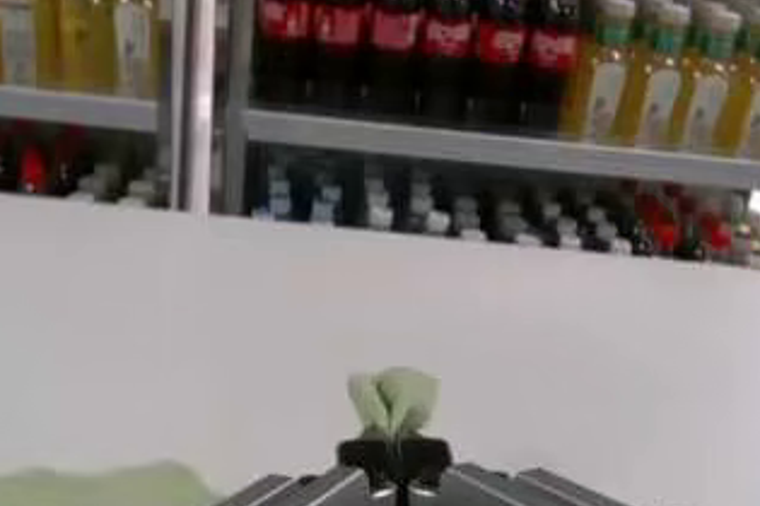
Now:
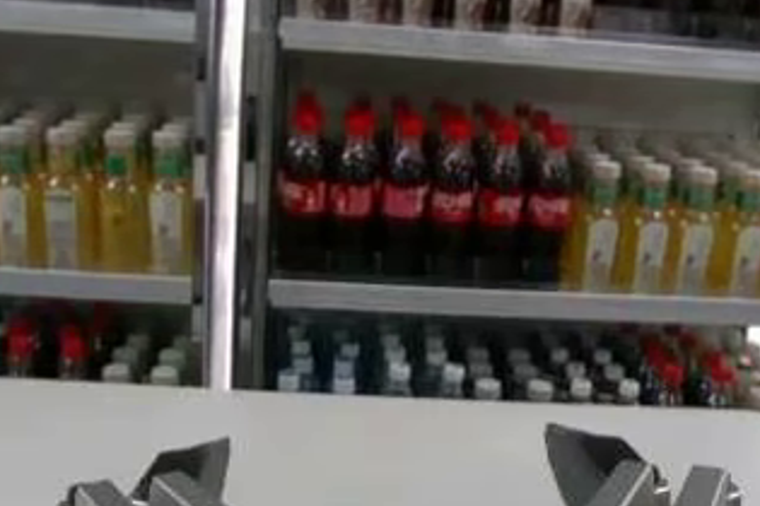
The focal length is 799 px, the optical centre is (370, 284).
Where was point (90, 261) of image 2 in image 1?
[50, 79]
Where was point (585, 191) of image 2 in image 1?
[593, 31]
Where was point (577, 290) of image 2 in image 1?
[576, 140]
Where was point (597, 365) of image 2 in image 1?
[589, 222]
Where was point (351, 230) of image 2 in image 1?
[335, 59]
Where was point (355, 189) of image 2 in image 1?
[342, 12]
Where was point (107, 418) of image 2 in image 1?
[31, 231]
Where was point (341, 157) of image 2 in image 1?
out of view
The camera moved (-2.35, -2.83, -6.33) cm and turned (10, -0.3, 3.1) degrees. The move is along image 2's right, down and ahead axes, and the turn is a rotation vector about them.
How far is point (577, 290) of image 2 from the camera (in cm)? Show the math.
Match in image 1: (576, 140)
Lens distortion: small
Corrected for the turn = (576, 140) rotated by (-10, 0.3, -3.1) degrees = (573, 270)
Parallax in y = 270 - 290 = -20 px
Pixels from centre = 270 - 284 = -14 px
Depth = (focal length * move down - pixels from centre * move ahead) / parallax = (799 * (-2.83) - (-14) * (-6.33)) / (-20) = (-2261.17 - 88.62) / (-20) = -2349.79 / (-20) = 117.5 cm
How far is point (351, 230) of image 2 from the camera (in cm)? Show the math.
Match in image 1: (335, 59)
Lens distortion: small
Corrected for the turn = (335, 59) rotated by (-10, 0.3, -3.1) degrees = (332, 206)
Parallax in y = 206 - 230 = -24 px
Pixels from centre = 206 - 284 = -78 px
Depth = (focal length * move down - pixels from centre * move ahead) / parallax = (799 * (-2.83) - (-78) * (-6.33)) / (-24) = (-2261.17 - 493.74) / (-24) = -2754.91 / (-24) = 114.8 cm
